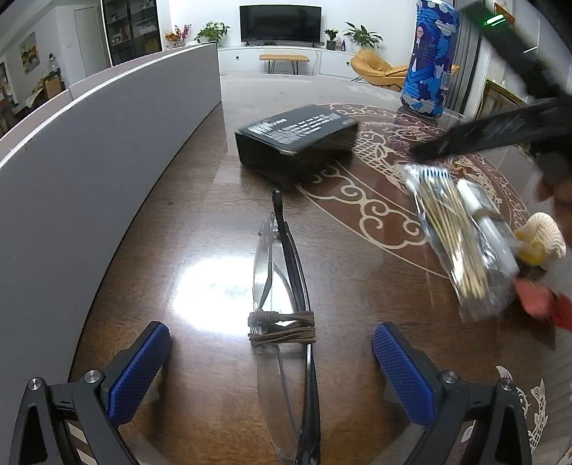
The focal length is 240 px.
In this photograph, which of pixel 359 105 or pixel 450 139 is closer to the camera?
pixel 450 139

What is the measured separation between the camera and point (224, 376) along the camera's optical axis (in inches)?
3.60

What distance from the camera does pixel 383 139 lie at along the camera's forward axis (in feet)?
0.821

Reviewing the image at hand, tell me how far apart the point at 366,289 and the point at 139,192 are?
6.62 inches

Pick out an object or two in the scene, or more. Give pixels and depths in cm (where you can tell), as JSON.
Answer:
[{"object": "folded glasses", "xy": [288, 337]}, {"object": "black box", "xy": [296, 140], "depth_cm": 16.2}]

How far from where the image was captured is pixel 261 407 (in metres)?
0.083

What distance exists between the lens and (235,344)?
102 mm

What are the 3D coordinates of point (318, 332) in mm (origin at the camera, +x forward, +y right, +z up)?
(108, 16, -47)

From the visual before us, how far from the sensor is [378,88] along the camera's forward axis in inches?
17.59

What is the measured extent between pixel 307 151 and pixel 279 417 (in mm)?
159

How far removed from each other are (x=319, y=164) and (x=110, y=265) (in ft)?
0.557

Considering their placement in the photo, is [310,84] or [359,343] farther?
[310,84]

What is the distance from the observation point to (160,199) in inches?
6.55

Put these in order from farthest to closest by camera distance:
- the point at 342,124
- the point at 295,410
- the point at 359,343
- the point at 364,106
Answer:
the point at 364,106, the point at 342,124, the point at 359,343, the point at 295,410

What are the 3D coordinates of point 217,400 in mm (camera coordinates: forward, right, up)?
(84, -29, -73)

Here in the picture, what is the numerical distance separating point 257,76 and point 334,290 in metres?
0.497

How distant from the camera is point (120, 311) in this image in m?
0.106

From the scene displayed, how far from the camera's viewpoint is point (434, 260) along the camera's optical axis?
0.140 m
